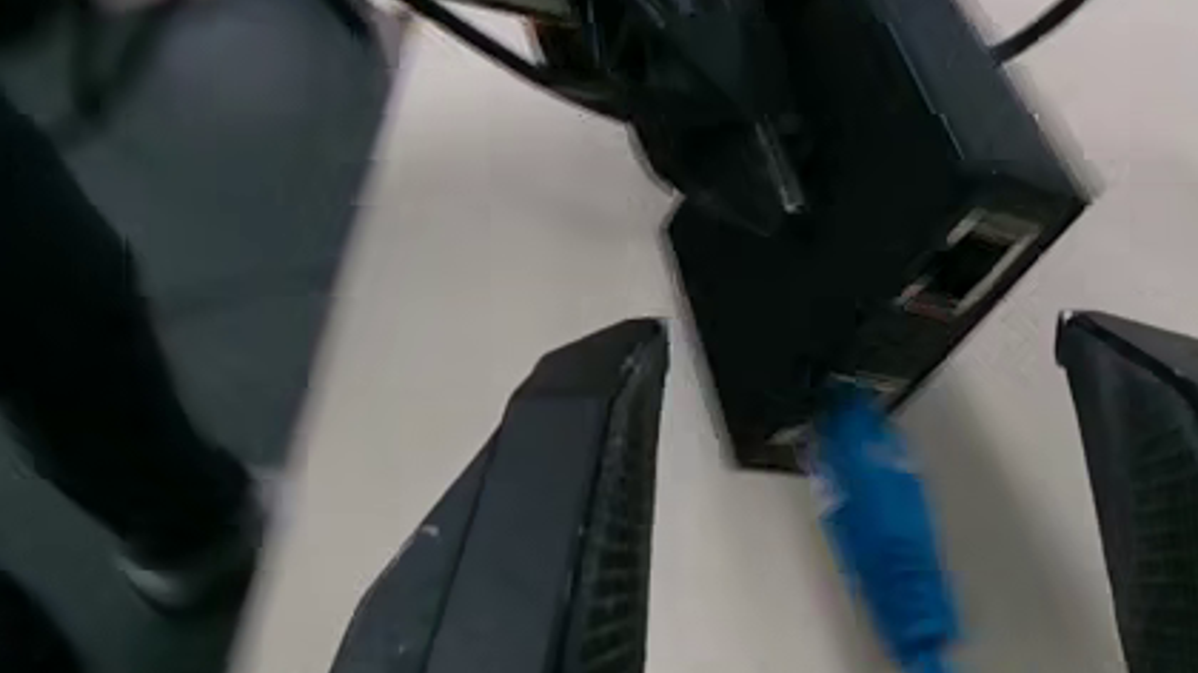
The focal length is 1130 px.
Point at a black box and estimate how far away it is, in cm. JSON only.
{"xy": [939, 186], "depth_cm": 14.1}
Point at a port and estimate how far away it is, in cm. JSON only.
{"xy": [965, 272], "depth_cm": 14.6}
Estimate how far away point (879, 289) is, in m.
0.14
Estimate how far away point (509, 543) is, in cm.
6.6
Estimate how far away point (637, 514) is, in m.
0.08
